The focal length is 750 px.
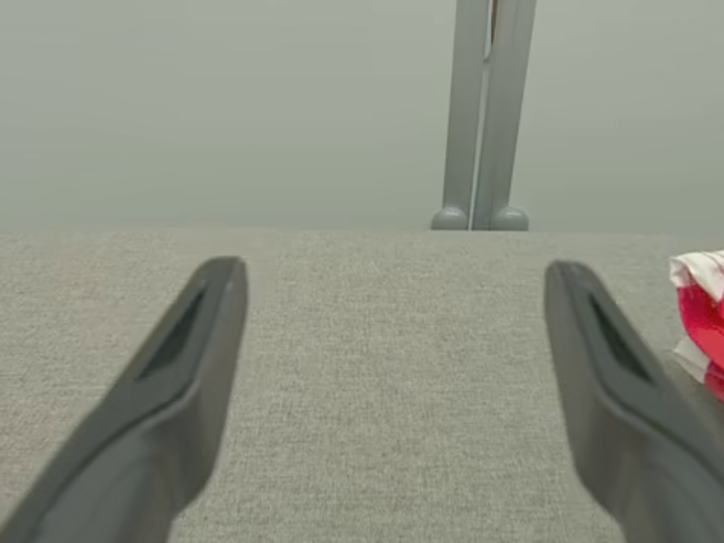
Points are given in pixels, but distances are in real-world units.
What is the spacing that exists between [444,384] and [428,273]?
0.106 metres

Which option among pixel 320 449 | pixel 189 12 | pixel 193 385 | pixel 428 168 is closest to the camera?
pixel 193 385

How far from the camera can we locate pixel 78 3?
698 mm

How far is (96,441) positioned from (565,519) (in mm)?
226

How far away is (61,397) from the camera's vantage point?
0.324 metres

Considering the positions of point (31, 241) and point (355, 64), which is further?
point (355, 64)

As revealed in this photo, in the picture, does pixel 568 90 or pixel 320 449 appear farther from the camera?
pixel 568 90

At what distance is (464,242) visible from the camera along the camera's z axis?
0.475 meters

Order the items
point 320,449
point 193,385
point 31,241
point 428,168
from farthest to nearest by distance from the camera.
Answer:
point 428,168 → point 31,241 → point 320,449 → point 193,385

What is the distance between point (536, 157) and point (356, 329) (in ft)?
1.632

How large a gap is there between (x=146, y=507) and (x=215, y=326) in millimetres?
25

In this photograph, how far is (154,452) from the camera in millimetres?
76

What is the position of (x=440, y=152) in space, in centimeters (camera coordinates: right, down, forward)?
(8.5, -12.8, 79.6)

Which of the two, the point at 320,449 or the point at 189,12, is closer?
the point at 320,449

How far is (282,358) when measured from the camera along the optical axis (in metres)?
0.346

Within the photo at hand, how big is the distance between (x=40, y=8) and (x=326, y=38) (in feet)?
0.894

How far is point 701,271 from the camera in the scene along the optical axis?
0.975 feet

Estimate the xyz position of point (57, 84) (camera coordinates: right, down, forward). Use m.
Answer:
(-0.302, -0.186, 0.734)

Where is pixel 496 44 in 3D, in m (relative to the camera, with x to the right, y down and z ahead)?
(0.137, -0.230, 0.743)

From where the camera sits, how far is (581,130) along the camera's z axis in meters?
0.789

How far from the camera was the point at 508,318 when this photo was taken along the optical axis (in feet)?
1.242

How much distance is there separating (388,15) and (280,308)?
438mm

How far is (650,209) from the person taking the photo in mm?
836
